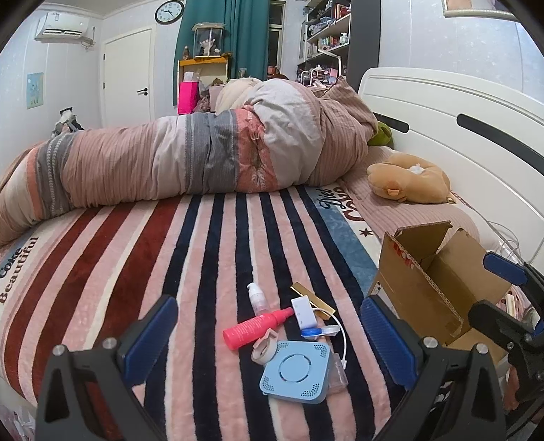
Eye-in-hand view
[request] The tan plush toy near column 409, row 181 from the rolled quilt near column 186, row 163, distance? Tell me briefly.
[reply] They're about 61.8 centimetres apart.
[request] Depth check: is the surface at column 430, row 109 in front of the striped blanket near column 129, row 262 from the camera's point of view?
[reply] no
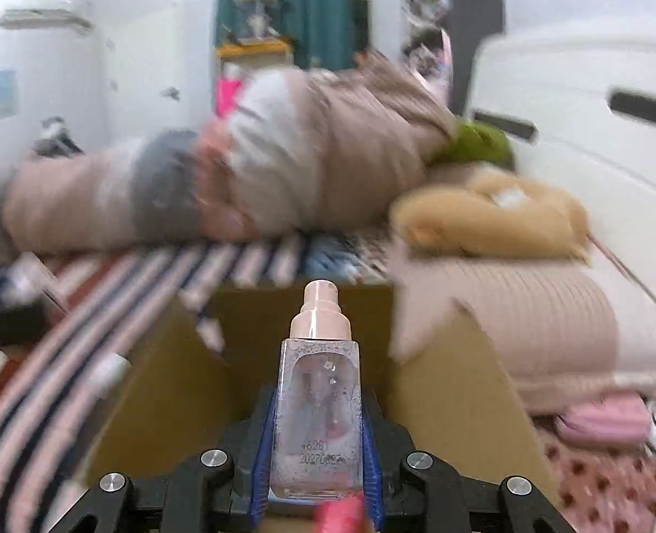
[request] The pink-red small bottle near column 340, row 528 from the surface at column 230, row 63, distance? Tell me briefly.
[reply] They're about 310.1 centimetres apart.
[request] Depth check: is the open cardboard box near column 447, row 391 in front of the surface at column 211, row 398 from the camera's point of view?
[reply] yes
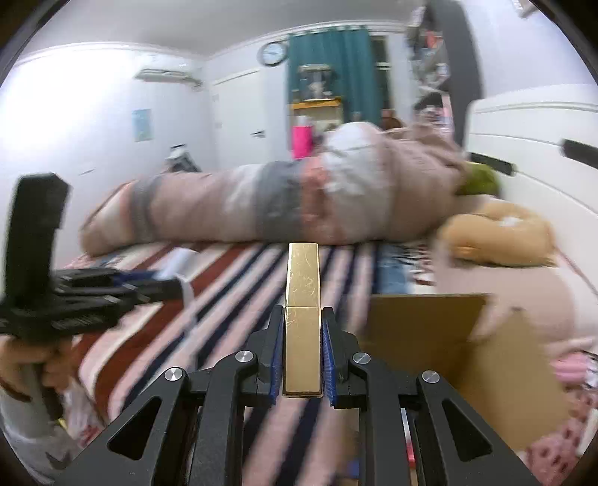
[request] The gold bar near column 303, row 322 from the cardboard box near column 422, row 329, distance? Tell me briefly.
[reply] They're about 16.4 centimetres apart.
[request] Depth check: is the gold bar near column 303, row 322 in front of the cardboard box near column 422, row 329 from the camera's point of view?
[reply] yes
